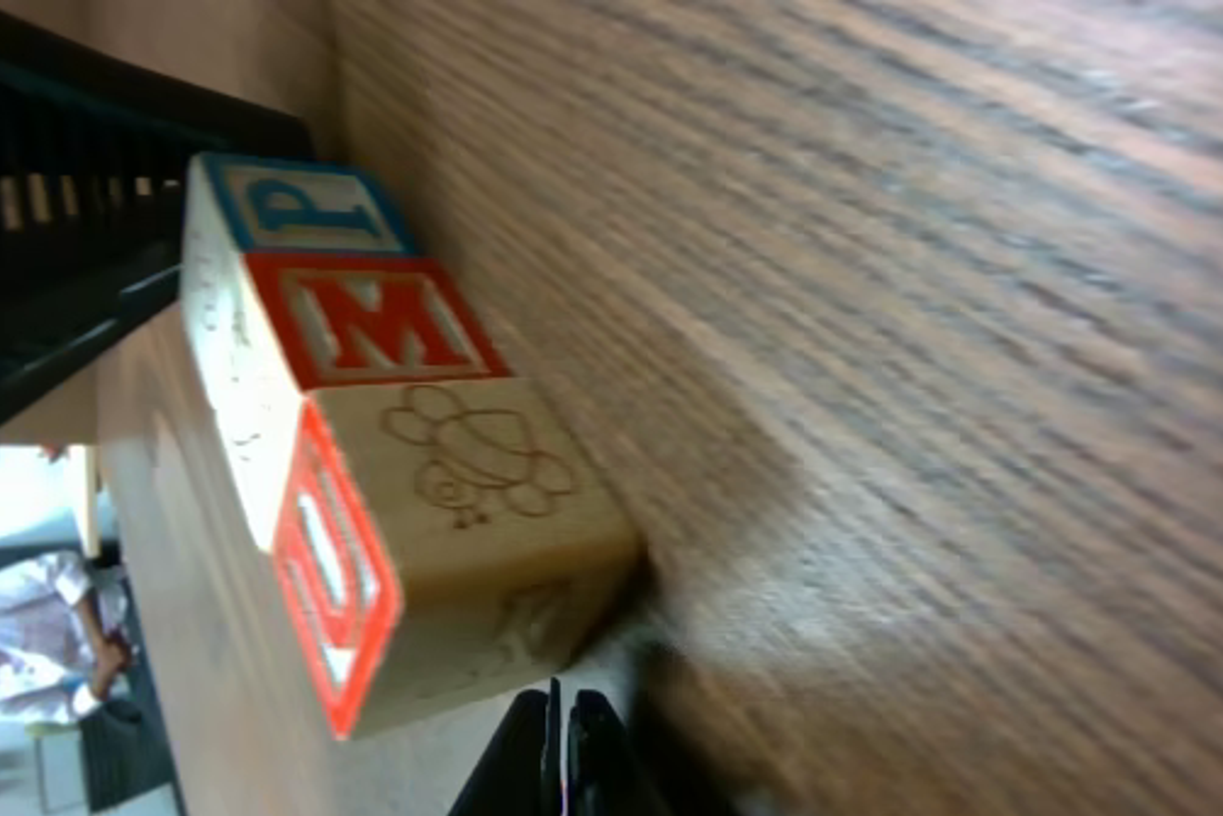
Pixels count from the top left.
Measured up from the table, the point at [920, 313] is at 0.0 in.
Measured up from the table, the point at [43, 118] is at 1.9 in.
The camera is 2.4 in above the table.
